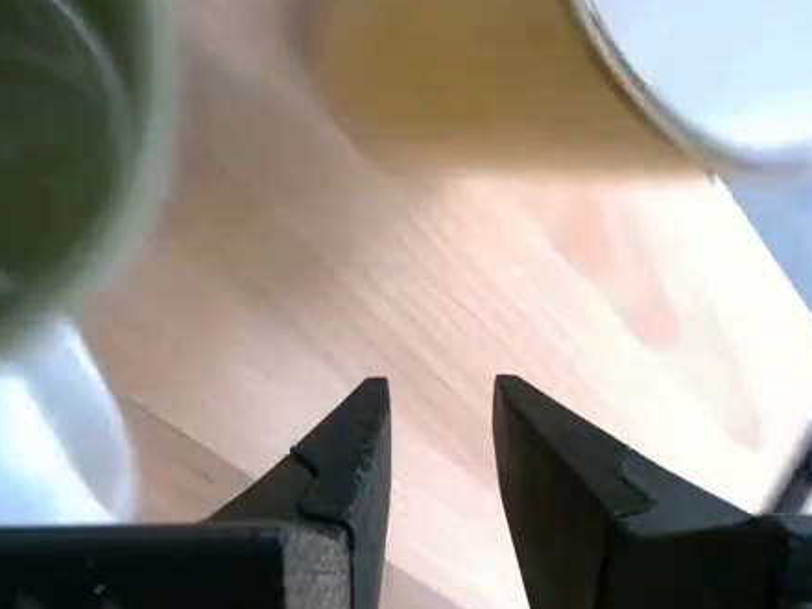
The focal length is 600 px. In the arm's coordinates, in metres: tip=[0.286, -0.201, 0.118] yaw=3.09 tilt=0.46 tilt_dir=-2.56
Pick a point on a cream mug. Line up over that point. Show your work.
Cream mug: pixel (528, 78)
Spot straight below the gripper: (322, 336)
Error right in the image ~ 0.005 m
Error up in the image ~ 0.054 m
Image right, in the arm's axes = (cos(yaw), sin(yaw)) = (cos(3.09), sin(3.09)) = (-0.999, 0.052)
Image up, in the arm's axes = (-sin(yaw), cos(yaw)) = (-0.052, -0.999)
Move = error right * image right + error up * image up = 0.005 * (-0.999, 0.052) + 0.054 * (-0.052, -0.999) = (-0.008, -0.054) m
Goal = tip + move = (0.286, -0.201) + (-0.008, -0.054) = (0.278, -0.255) m
Length of the move = sqrt((-0.008)**2 + (-0.054)**2) = 0.055 m
Lined up to begin with (within 0.02 m)? 0.055 >= 0.02, so no
